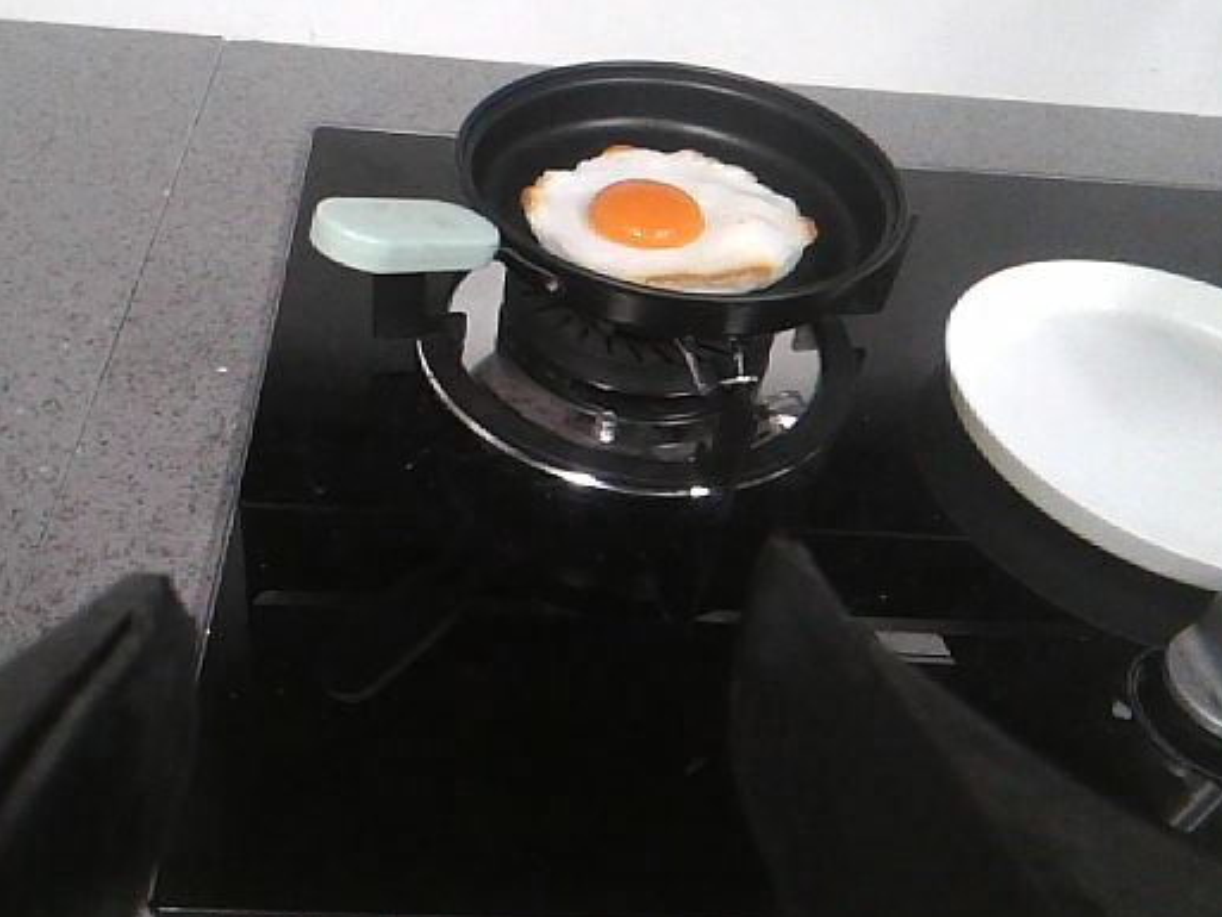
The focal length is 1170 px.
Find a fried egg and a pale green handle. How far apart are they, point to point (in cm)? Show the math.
Fried egg: pixel (680, 220), depth ≈ 42.0 cm
Pale green handle: pixel (379, 236), depth ≈ 32.7 cm
Difference across the image ≈ 10.1 cm
Depth difference = 42.0 - 32.7 = 9.3 cm
Straight-line distance = sqrt(difference across the image^2 + depth difference^2) = sqrt(10.1^2 + 9.3^2) = 13.7 cm
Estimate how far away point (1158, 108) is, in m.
0.711
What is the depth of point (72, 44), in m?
0.650
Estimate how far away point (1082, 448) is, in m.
0.448
